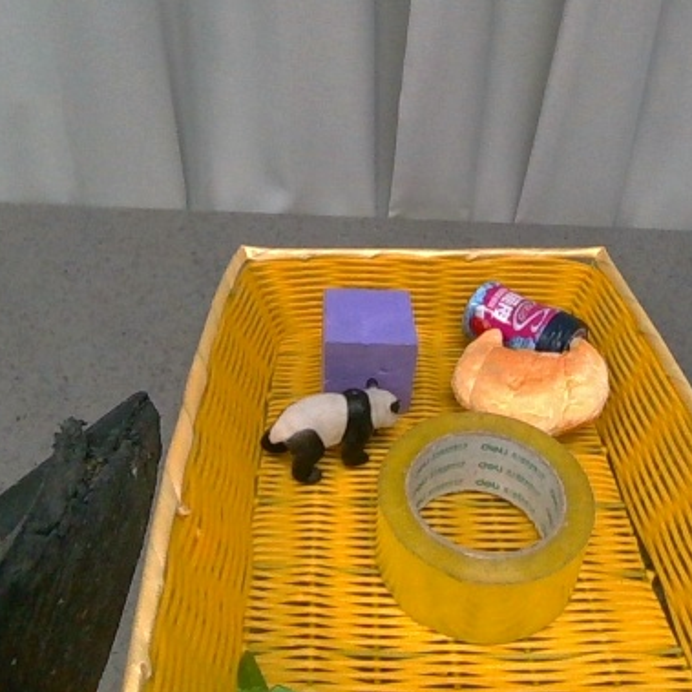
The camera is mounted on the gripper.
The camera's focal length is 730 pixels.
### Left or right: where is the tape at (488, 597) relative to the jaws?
For alignment with the tape, the direction of travel is right.

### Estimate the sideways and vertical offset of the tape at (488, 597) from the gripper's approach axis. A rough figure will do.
Aligning the claw with the tape at (488, 597) in gripper coordinates takes 4 centimetres to the right and 23 centimetres down.

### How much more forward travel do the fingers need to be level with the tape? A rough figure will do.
The approach-axis offset between the TCP and the tape is 14 centimetres.

